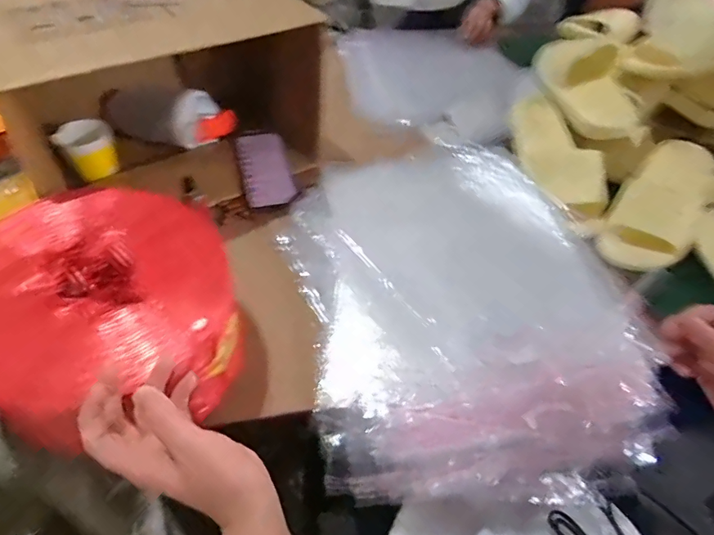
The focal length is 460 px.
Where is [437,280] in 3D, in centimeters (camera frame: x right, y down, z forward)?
(9.9, 1.6, 56.8)

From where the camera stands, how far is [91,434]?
0.315m

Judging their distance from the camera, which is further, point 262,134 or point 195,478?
point 262,134

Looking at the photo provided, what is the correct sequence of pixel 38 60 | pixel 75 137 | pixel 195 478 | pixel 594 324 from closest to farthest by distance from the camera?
pixel 195 478 < pixel 38 60 < pixel 594 324 < pixel 75 137

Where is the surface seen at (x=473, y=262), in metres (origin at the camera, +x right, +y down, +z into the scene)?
(0.147, -0.007, 0.580)

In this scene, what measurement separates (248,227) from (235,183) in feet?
0.264

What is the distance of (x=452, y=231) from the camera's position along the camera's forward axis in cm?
59.3

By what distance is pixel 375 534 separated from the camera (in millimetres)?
503

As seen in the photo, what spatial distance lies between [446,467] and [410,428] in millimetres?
54

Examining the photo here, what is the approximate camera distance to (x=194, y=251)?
0.474 metres

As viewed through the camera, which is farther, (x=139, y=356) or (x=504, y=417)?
(x=504, y=417)

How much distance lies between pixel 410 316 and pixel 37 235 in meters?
0.443

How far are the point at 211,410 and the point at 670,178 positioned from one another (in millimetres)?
756

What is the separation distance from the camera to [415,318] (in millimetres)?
544

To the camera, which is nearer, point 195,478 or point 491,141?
point 195,478

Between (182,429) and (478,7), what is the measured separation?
126.3 centimetres

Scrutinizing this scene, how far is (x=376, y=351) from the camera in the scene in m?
0.518

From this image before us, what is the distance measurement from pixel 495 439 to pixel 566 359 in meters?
0.129

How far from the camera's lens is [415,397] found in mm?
490

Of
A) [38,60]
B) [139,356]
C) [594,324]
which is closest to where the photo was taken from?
[139,356]

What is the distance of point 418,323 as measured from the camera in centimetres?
54.0

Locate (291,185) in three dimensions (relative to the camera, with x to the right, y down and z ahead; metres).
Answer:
(-0.105, -0.132, 0.724)

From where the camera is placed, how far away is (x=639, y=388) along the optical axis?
535 millimetres
